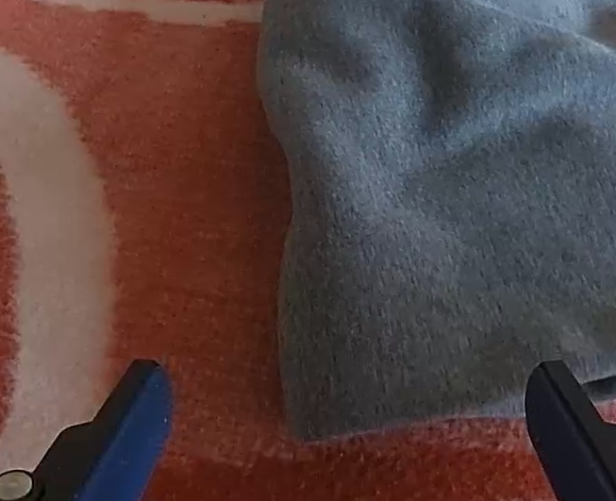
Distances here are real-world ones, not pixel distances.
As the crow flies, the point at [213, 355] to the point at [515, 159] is 130 mm.
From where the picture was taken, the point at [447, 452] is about 192 mm away.
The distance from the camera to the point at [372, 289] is 169 mm.
